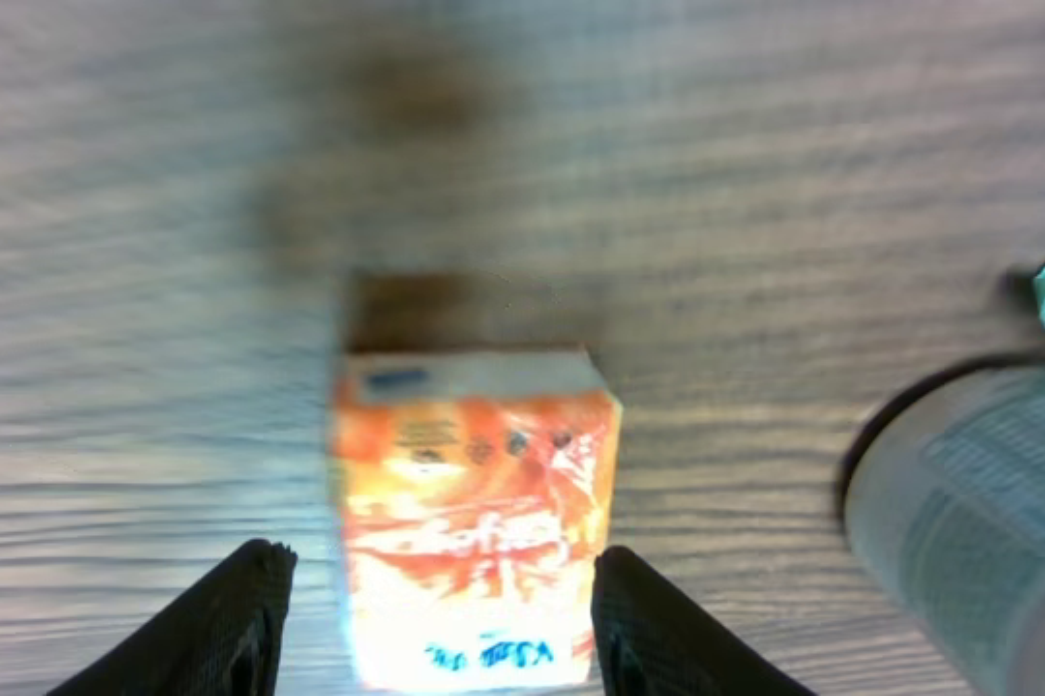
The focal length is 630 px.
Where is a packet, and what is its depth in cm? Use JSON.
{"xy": [473, 445], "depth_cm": 11.0}
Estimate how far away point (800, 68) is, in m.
0.114
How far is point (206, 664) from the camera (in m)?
0.067
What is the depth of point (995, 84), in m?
0.117
